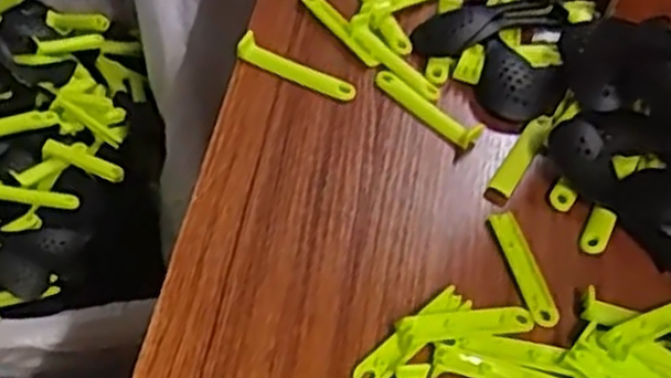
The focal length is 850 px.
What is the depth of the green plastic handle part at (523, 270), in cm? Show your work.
Edges: (498, 212), (550, 328)
Real size ≈ 6.9 cm
Apparent size = sqrt((550 - 498)^2 + (328 - 212)^2) = 127 px
Distance from the camera = focal length * real size / apparent size = 850 * 6.9 / 127 = 46.2 cm
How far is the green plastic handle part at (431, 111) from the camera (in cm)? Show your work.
Edges: (374, 82), (476, 143)
Real size ≈ 7.4 cm
Apparent size = sqrt((476 - 374)^2 + (143 - 82)^2) = 119 px
Distance from the camera = focal length * real size / apparent size = 850 * 7.4 / 119 = 52.9 cm
